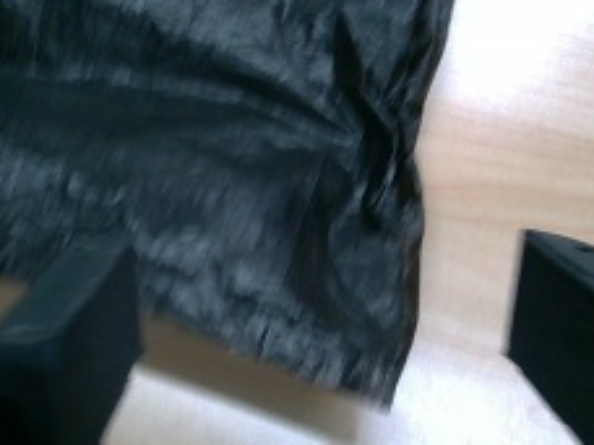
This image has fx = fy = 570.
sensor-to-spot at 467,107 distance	22 cm
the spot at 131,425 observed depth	16 cm
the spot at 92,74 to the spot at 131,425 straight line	14 cm
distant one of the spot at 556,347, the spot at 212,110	the spot at 212,110
